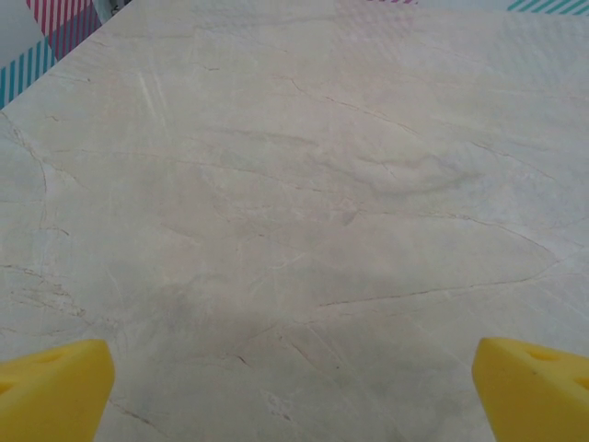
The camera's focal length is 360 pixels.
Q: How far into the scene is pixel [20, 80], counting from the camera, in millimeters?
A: Approx. 332 millimeters.
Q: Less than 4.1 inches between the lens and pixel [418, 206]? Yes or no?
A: No.
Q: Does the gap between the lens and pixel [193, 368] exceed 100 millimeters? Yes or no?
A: Yes.
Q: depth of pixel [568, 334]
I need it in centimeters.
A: Approx. 15.0 centimeters.
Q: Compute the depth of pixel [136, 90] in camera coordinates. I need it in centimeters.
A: Approx. 26.8 centimeters.
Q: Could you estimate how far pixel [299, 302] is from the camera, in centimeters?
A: Approx. 16.1 centimeters.
